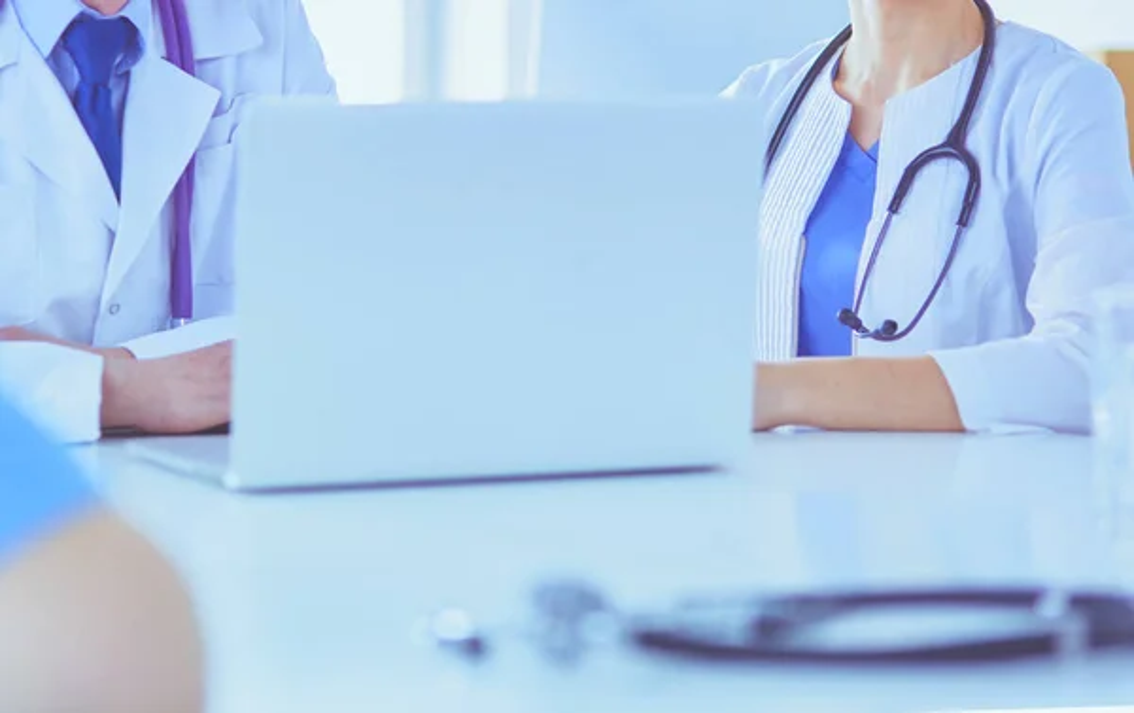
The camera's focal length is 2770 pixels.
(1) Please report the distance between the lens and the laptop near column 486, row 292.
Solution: 5.6 feet
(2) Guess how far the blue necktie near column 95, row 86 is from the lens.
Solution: 7.7 feet
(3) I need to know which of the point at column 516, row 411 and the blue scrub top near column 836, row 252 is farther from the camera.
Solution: the blue scrub top near column 836, row 252
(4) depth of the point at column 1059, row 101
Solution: 7.9 feet
